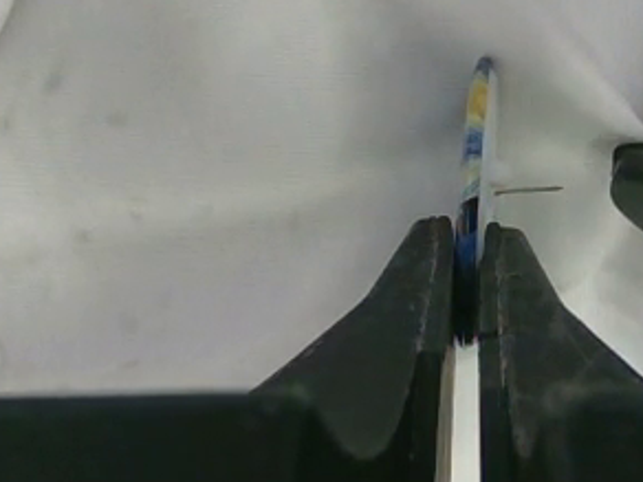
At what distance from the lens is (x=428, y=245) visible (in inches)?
5.16

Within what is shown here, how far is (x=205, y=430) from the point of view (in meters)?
0.038

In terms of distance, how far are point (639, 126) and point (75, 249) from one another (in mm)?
97

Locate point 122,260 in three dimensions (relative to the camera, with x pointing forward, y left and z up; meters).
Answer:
(0.170, 0.033, -0.003)

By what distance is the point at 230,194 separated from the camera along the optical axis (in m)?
0.164

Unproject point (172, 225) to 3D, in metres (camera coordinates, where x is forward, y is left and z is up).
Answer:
(0.167, 0.024, 0.003)

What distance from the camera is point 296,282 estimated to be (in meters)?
0.172

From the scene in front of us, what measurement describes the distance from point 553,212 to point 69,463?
0.134 m

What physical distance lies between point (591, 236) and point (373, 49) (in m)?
0.050

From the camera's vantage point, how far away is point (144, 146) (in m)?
0.160

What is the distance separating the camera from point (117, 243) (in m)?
0.169

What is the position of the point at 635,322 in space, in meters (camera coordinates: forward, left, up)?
(0.170, -0.057, -0.015)

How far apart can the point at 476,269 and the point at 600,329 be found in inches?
2.07

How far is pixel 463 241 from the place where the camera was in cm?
13.1

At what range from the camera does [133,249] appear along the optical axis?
16.9 centimetres

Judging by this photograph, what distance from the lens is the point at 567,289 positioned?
0.167 m

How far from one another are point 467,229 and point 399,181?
0.102ft
